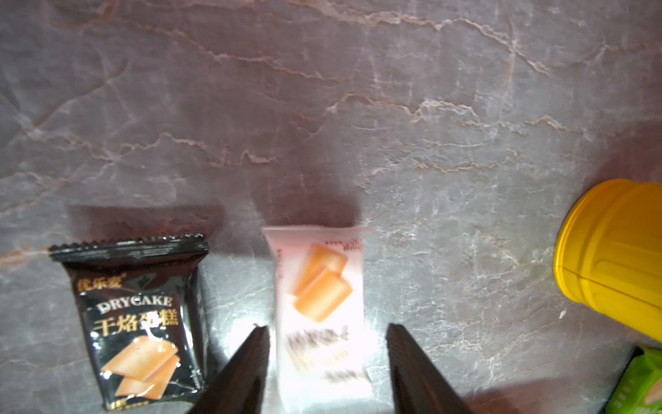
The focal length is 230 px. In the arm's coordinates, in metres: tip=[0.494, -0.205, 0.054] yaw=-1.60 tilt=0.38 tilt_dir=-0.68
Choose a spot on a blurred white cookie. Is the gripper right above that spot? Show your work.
Blurred white cookie: at (322, 315)
Going straight down, the gripper lands at: (318, 306)
Gap right in the picture: about 0.002 m
Gap up in the picture: about -0.005 m
Picture right, in the arm's axes = (cos(yaw), sin(yaw)) = (cos(-1.60), sin(-1.60)) = (-0.029, -1.000)
Picture up, in the arm's axes = (-sin(yaw), cos(yaw)) = (1.000, -0.029)
Move = gap right * picture right + gap up * picture up = 0.002 * (-0.029, -1.000) + (-0.005) * (1.000, -0.029) = (-0.005, -0.002) m
New position = tip + move = (0.494, -0.205) + (-0.005, -0.002) = (0.489, -0.207) m
Length of the move = sqrt((-0.005)^2 + (-0.002)^2) = 0.005 m
Lined up (within 0.02 m)? 0.005 < 0.02, so yes
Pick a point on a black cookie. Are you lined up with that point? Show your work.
Black cookie: at (140, 322)
Going straight down, the gripper lands at: (318, 306)
Gap right in the picture: about -0.077 m
Gap up in the picture: about 0.003 m
Picture right, in the arm's axes = (cos(yaw), sin(yaw)) = (cos(-1.60), sin(-1.60)) = (-0.029, -1.000)
Picture up, in the arm's axes = (-sin(yaw), cos(yaw)) = (1.000, -0.029)
Move = gap right * picture right + gap up * picture up = -0.077 * (-0.029, -1.000) + 0.003 * (1.000, -0.029) = (0.005, 0.077) m
New position = tip + move = (0.494, -0.205) + (0.005, 0.077) = (0.499, -0.128) m
Length of the move = sqrt(0.005^2 + 0.077^2) = 0.077 m
Lined up (within 0.02 m)? 0.077 >= 0.02, so no
